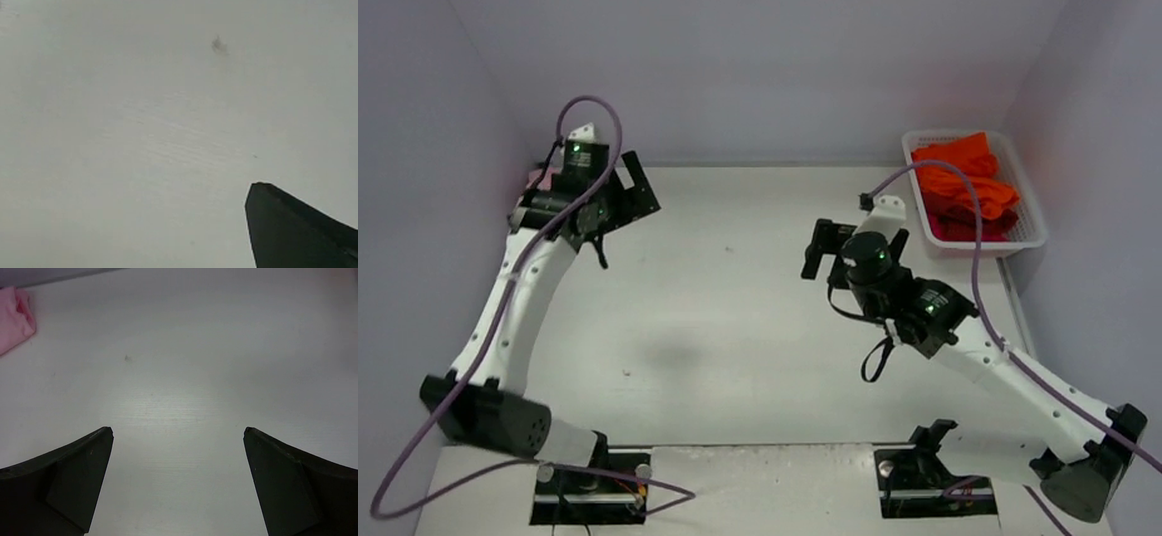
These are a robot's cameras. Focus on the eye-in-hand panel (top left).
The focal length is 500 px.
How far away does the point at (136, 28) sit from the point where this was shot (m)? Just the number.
0.42
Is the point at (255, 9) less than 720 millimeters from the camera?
yes
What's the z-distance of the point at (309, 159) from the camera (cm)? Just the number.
50
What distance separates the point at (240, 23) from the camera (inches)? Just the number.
18
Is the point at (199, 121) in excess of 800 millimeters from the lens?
no
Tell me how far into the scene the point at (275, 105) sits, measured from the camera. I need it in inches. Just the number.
19
